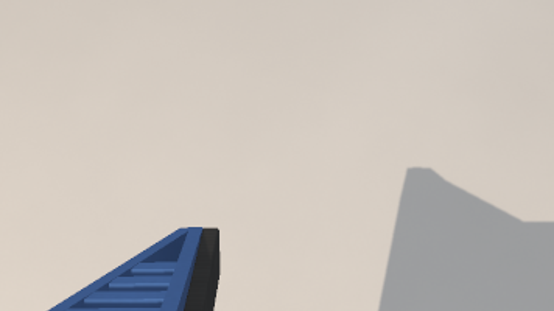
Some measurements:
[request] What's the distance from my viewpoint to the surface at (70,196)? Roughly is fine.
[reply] around 265 mm
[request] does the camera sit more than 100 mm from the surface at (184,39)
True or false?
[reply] true
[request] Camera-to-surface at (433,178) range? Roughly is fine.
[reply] around 261 mm
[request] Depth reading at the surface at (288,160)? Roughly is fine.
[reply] around 266 mm
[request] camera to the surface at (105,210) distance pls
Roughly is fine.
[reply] around 262 mm
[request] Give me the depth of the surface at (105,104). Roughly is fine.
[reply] around 278 mm
